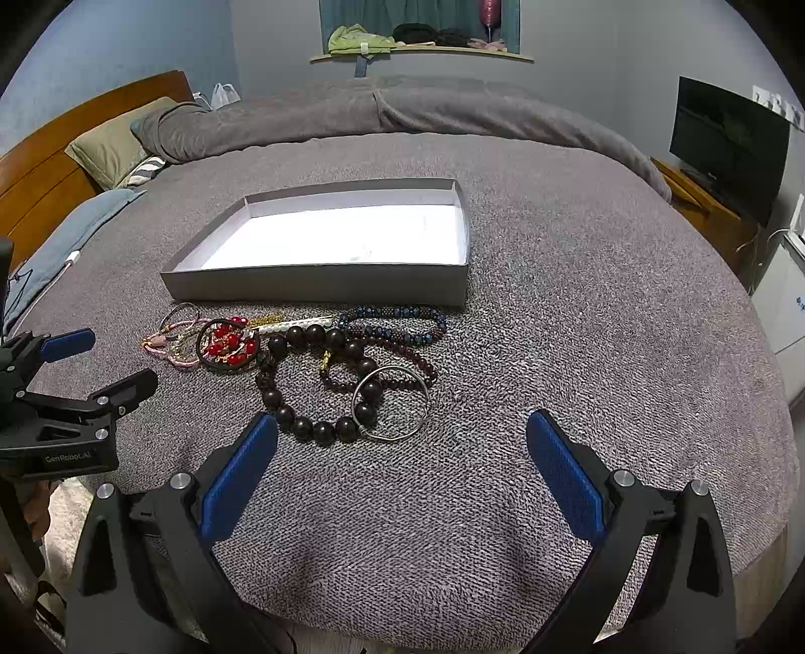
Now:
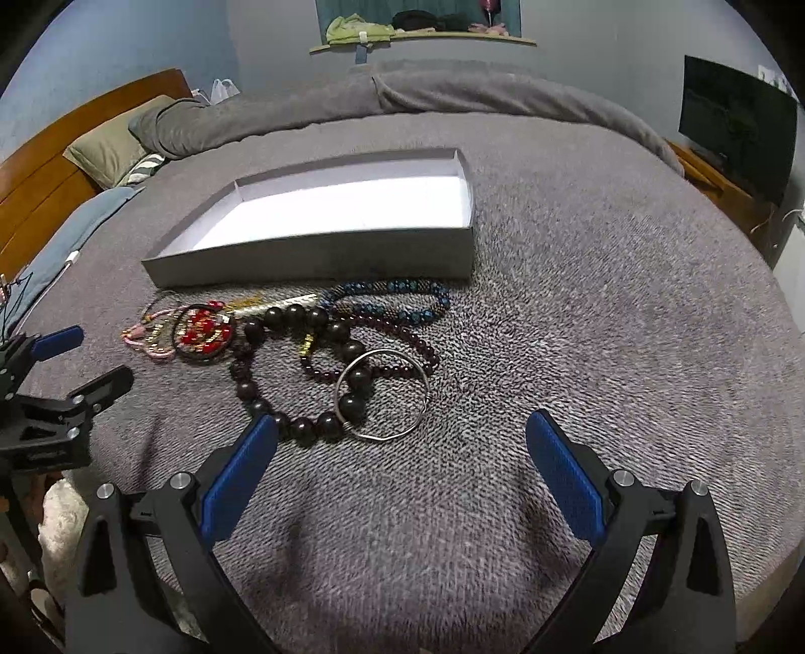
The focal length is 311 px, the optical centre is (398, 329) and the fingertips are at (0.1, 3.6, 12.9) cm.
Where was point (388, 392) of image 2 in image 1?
[395, 401]
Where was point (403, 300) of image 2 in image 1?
[407, 324]
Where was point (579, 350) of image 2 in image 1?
[554, 369]
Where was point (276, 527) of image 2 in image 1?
[300, 514]
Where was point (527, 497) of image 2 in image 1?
[509, 487]
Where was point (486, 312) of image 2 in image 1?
[476, 336]
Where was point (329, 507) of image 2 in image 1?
[347, 496]
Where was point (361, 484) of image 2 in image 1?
[374, 476]
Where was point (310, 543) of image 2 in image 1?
[331, 527]
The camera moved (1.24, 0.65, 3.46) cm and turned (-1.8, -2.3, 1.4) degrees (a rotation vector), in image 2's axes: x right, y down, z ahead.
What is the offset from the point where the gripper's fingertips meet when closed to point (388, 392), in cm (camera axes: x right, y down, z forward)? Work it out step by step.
Match in image 1: (395, 401)
Lens distortion: small
Without the rotation = (395, 401) rotated by (1.8, 2.3, -1.4) degrees = (409, 391)
Disparity in x = 409 − 388 = 21 px
Pixels from centre = 409 − 398 = 11 px
Depth = (focal length × move right − pixels from centre × move ahead) ÷ disparity = (311 × 1.24 − 11 × 3.46) ÷ 21 = (385.64 − 38.06) ÷ 21 = 347.58 ÷ 21 = 16.6 cm
Right of the camera = (x − centre x) × depth ÷ focal length = (388 − 398) × 16.6 ÷ 311 = -0.5 cm
Down from the camera = (y − centre y) × depth ÷ focal length = (392 − 329) × 16.6 ÷ 311 = 3.4 cm
From the fingertips = (right, down, depth) − fingertips = (-0.5, 3.4, 16.6) − (0.1, 3.6, 12.9) = (-0.6, -0.2, 3.7) cm
Between the fingers? no
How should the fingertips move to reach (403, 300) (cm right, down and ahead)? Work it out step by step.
Match in image 1: (407, 324)
Lens distortion: small
Without the rotation = (407, 324) rotated by (1.8, 2.3, -1.4) degrees = (419, 314)
Disparity in x = 419 − 403 = 16 px
Pixels from centre = 419 − 398 = 21 px
Depth = (focal length × move right − pixels from centre × move ahead) ÷ disparity = (311 × 1.24 − 21 × 3.46) ÷ 16 = (385.64 − 72.66) ÷ 16 = 312.98 ÷ 16 = 19.6 cm
Right of the camera = (x − centre x) × depth ÷ focal length = (403 − 398) × 19.6 ÷ 311 = 0.3 cm
Down from the camera = (y − centre y) × depth ÷ focal length = (300 − 329) × 19.6 ÷ 311 = -1.8 cm
From the fingertips = (right, down, depth) − fingertips = (0.3, -1.8, 19.6) − (0.1, 3.6, 12.9) = (0.2, -5.4, 6.7) cm
Between the fingers? no
